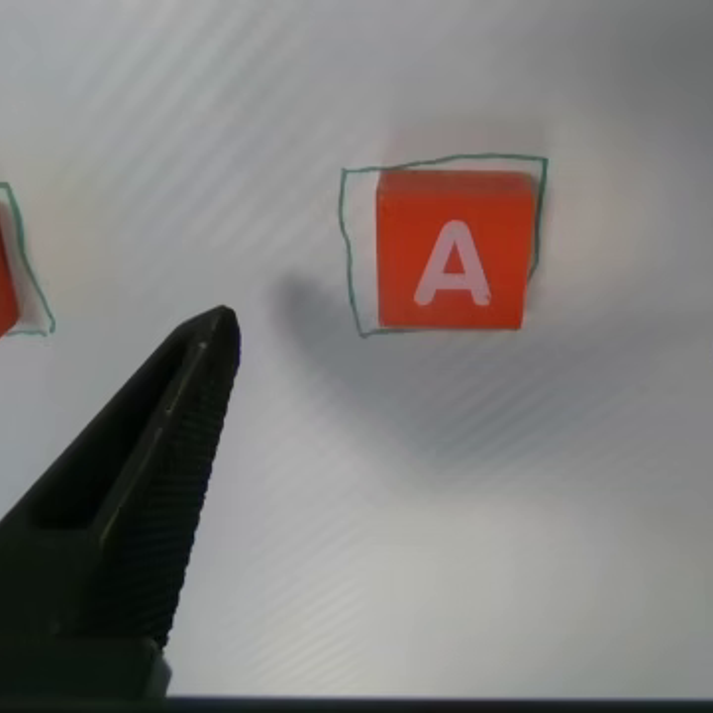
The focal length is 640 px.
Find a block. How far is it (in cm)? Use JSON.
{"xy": [448, 248], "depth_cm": 12.4}
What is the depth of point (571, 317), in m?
0.148
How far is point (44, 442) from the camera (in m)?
0.168
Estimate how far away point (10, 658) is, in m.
0.061
